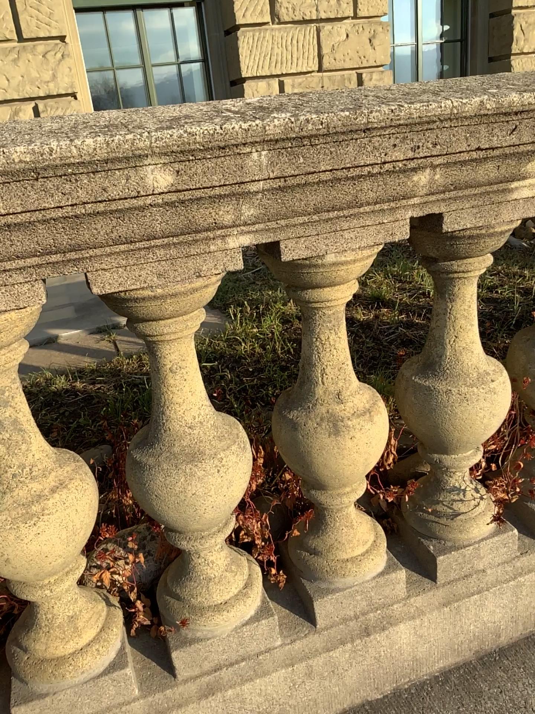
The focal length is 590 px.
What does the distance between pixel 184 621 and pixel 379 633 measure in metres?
0.37

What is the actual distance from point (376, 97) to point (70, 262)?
42 centimetres

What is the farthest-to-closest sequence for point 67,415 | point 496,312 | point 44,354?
point 44,354
point 496,312
point 67,415

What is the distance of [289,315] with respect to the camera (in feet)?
7.09

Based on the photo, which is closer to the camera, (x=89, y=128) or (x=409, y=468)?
(x=89, y=128)

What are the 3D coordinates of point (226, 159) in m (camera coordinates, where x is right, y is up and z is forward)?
(-0.05, 0.21, 0.66)

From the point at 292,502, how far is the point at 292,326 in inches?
36.5

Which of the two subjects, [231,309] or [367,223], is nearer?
[367,223]

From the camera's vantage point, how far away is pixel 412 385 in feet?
3.50

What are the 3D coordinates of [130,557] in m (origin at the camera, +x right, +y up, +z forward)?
(-0.25, -0.39, 1.10)

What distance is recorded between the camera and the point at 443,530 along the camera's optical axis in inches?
44.9

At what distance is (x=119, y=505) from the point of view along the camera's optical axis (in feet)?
3.74

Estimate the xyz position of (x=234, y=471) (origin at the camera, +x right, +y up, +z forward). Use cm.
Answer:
(-5, -19, 93)

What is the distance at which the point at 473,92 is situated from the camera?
2.48 feet

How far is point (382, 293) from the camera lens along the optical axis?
7.22ft

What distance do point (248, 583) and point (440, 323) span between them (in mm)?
566

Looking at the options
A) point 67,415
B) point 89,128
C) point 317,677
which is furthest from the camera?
point 67,415

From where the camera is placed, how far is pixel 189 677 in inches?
39.4

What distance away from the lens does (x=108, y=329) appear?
237 cm

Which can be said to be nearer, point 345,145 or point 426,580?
point 345,145

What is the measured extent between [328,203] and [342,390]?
1.08ft

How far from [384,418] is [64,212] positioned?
0.61m

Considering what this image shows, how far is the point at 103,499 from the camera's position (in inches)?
43.3
